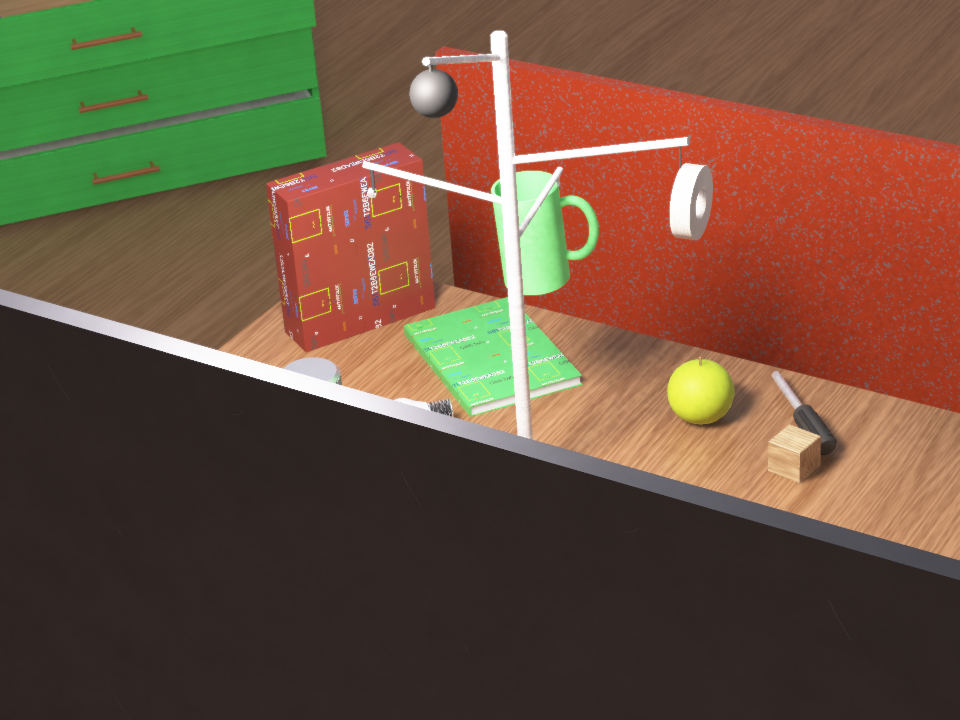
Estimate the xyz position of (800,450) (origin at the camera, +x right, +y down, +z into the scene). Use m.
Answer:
(0.331, 0.094, 2.331)

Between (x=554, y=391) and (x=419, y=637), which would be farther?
(x=554, y=391)

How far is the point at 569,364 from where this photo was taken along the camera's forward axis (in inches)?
100.45

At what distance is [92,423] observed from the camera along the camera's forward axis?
1873 mm

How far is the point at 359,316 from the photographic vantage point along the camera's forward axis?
2651mm

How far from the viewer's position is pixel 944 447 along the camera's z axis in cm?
238.7

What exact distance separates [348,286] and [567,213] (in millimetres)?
441

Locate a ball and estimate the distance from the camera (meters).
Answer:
(433, 93), 1.959 meters

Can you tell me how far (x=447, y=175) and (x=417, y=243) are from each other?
0.406 metres

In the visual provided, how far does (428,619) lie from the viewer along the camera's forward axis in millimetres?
1768

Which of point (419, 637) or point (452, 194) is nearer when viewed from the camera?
point (419, 637)

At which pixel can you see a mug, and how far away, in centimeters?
(543, 233), 231.7 centimeters

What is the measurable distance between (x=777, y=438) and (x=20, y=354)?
84.4 cm

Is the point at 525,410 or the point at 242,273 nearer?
the point at 525,410

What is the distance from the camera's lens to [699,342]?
2.946 meters

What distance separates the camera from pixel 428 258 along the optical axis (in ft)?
8.744

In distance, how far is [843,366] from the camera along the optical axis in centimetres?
284.2

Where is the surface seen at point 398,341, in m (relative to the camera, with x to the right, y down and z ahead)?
(-0.096, -0.022, 2.644)

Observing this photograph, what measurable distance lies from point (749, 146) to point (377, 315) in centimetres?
50.5
